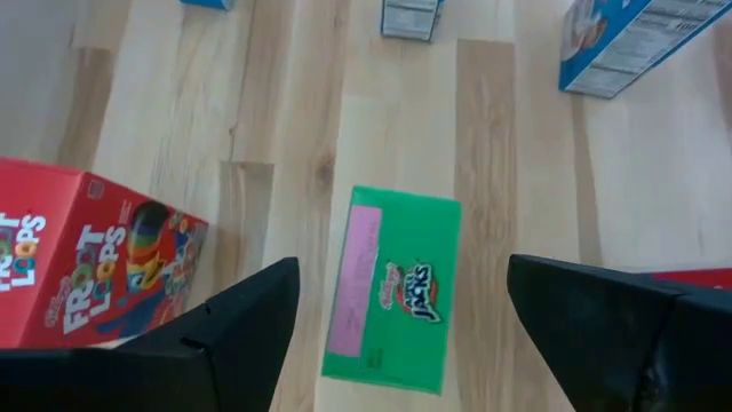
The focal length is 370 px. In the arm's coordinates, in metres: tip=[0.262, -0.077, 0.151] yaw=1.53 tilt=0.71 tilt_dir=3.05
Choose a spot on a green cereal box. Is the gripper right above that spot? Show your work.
Green cereal box: at (392, 304)
Where the gripper would land: (394, 287)
Offset right in the image: about 0.000 m
Offset up in the image: about -0.006 m
Image right, in the arm's axes = (cos(yaw), sin(yaw)) = (cos(1.53), sin(1.53)) = (0.041, 0.999)
Image up, in the arm's axes = (-sin(yaw), cos(yaw)) = (-0.999, 0.041)
Move = offset right * image right + offset up * image up = 0.000 * (0.041, 0.999) + (-0.006) * (-0.999, 0.041) = (0.006, 0.000) m
Goal = tip + move = (0.262, -0.077) + (0.006, 0.000) = (0.268, -0.077) m
Distance to move = sqrt(0.006^2 + 0.000^2) = 0.006 m
Lined up (within 0.02 m)? 0.006 < 0.02, so yes
